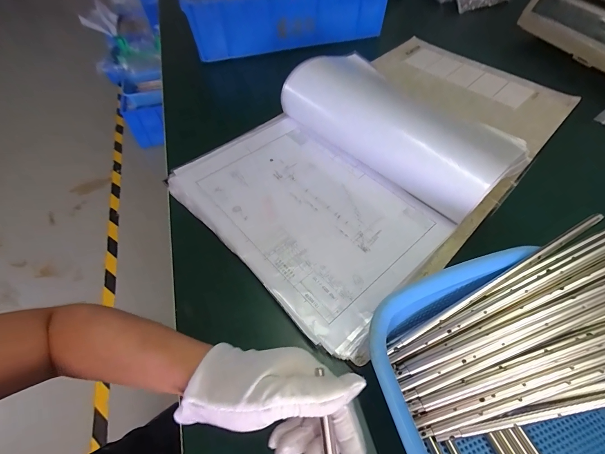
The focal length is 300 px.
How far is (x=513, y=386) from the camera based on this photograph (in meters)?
0.226

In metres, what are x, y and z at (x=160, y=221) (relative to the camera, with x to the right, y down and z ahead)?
(-0.623, -0.026, 1.327)

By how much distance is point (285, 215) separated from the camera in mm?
363

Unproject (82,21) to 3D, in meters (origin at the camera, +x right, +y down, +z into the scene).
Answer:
(-0.965, -0.904, 1.322)

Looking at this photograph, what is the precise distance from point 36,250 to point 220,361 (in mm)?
1269

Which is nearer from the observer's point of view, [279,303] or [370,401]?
[370,401]

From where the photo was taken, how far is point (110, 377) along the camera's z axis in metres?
0.259

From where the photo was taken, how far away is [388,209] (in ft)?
1.204

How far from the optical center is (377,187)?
1.283 ft

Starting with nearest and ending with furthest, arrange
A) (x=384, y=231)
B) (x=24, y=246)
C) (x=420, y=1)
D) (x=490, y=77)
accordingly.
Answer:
(x=384, y=231), (x=490, y=77), (x=420, y=1), (x=24, y=246)

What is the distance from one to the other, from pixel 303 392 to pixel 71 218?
1283 mm

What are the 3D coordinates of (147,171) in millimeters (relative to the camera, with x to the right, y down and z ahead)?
(-662, -240, 1289)

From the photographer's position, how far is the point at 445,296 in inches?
10.48

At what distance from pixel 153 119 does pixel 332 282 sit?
1.214 m

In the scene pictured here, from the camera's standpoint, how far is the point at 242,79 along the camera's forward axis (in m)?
0.612

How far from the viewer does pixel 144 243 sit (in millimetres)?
1319

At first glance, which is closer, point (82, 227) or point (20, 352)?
point (20, 352)

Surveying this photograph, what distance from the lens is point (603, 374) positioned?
8.38 inches

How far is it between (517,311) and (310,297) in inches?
7.02

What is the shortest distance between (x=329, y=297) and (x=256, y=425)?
0.138 metres

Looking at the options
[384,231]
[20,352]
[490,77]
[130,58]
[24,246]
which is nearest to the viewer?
[20,352]

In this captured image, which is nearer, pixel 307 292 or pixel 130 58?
pixel 307 292

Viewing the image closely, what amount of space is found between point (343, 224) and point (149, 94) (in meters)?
1.120
